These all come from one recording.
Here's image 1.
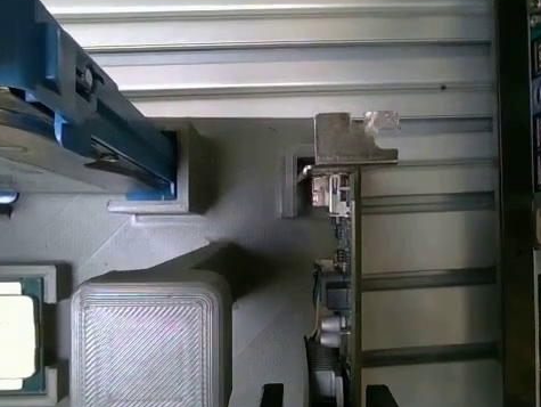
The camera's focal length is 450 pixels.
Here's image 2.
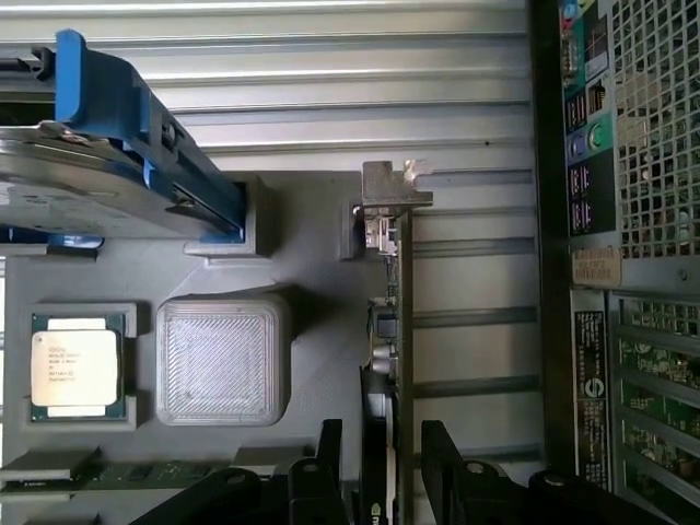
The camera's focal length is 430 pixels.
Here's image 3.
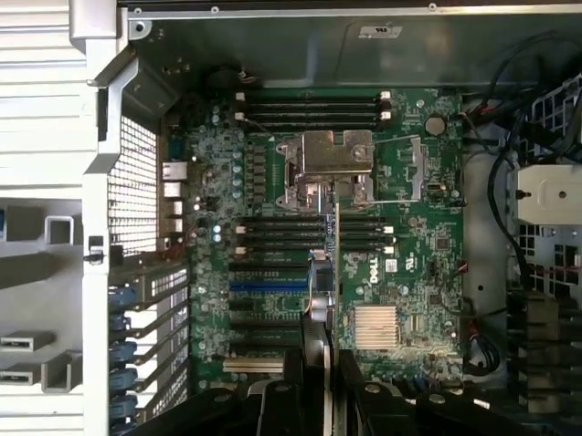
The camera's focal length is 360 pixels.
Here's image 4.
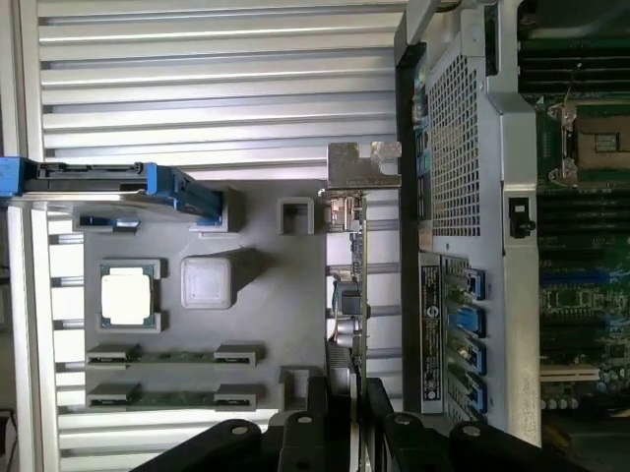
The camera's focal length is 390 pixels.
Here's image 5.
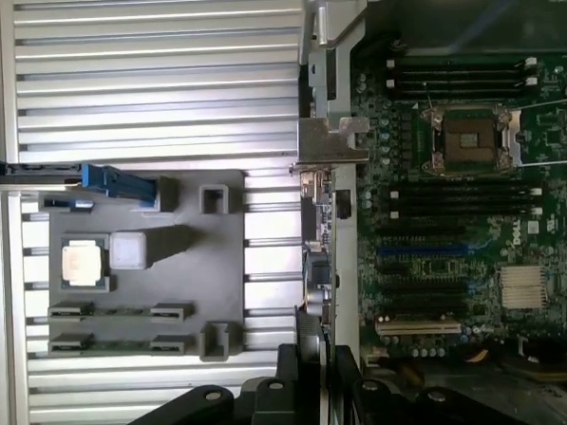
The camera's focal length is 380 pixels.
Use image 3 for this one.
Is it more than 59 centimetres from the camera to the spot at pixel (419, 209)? no
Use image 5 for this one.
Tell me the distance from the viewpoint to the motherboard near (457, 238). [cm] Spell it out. forty centimetres
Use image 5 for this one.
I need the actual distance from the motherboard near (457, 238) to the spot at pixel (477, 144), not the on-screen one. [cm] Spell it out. ten centimetres
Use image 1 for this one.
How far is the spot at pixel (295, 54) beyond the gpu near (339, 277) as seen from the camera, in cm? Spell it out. eight centimetres
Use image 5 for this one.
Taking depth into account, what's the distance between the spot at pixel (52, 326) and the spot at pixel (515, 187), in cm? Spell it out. fifty-three centimetres
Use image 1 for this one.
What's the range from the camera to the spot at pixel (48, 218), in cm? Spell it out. twenty-two centimetres
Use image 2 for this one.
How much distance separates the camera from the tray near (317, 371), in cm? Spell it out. twenty-three centimetres
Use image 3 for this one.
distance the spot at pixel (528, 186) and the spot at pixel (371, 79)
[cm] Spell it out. seventeen centimetres
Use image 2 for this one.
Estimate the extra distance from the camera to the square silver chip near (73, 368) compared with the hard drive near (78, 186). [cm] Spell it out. ten centimetres
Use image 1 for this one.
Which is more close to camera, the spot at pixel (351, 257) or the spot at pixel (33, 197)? the spot at pixel (351, 257)
